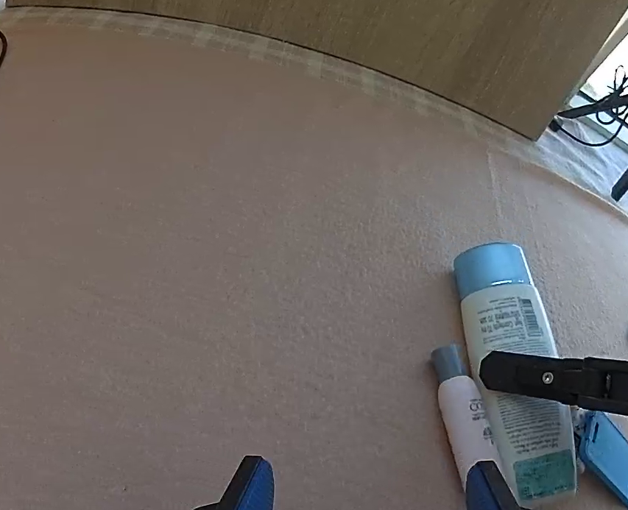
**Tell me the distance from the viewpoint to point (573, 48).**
~340 mm

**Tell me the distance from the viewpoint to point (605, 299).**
~299 mm

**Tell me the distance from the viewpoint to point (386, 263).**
~248 mm

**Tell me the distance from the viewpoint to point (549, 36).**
~337 mm

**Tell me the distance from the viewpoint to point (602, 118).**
~516 mm

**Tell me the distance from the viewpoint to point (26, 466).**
~137 mm

